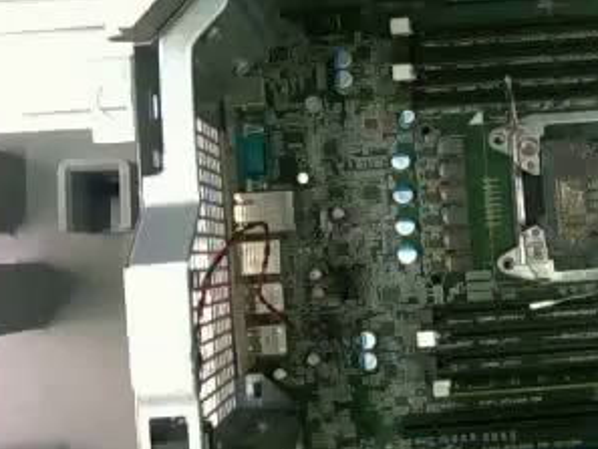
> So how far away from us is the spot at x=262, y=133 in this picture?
36.4 cm
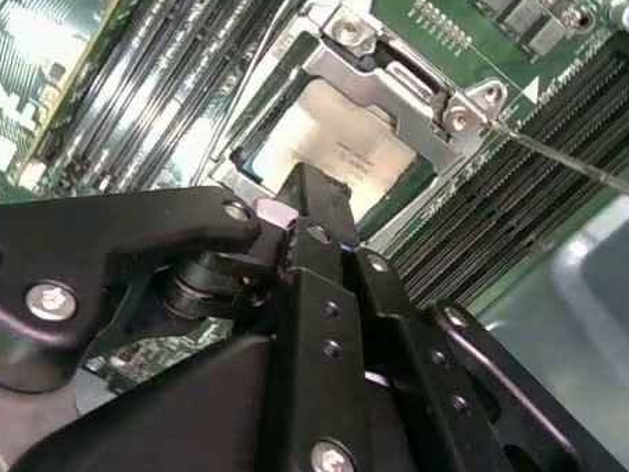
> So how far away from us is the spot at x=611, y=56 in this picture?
17.5 cm
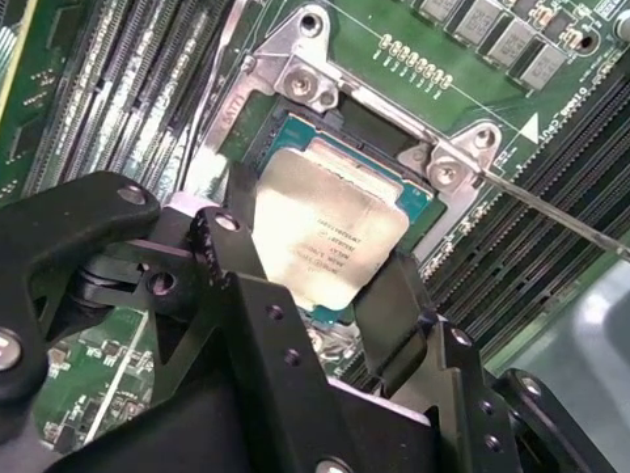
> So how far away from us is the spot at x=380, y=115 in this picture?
14.2 cm
